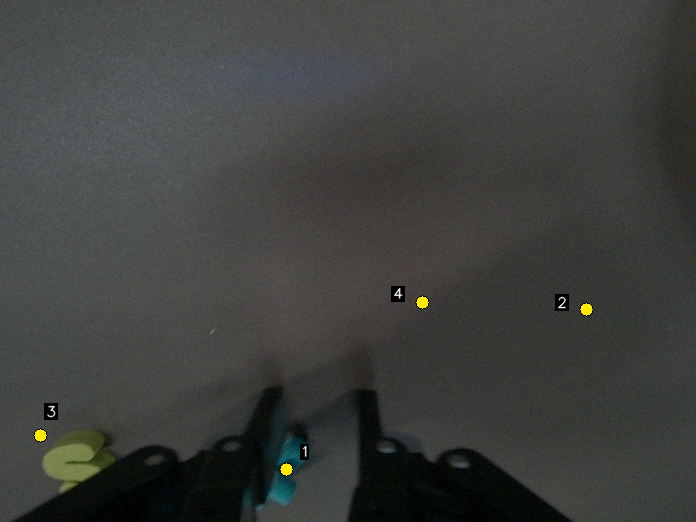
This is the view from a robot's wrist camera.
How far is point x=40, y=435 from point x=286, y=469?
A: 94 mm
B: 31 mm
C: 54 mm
A
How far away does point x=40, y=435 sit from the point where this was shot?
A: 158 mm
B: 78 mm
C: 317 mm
A
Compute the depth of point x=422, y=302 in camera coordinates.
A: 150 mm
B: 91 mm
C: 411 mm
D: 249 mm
A
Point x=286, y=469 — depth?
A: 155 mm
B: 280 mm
A
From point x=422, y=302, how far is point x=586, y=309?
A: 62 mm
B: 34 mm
A
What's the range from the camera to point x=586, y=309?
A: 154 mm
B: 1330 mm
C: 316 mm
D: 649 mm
A
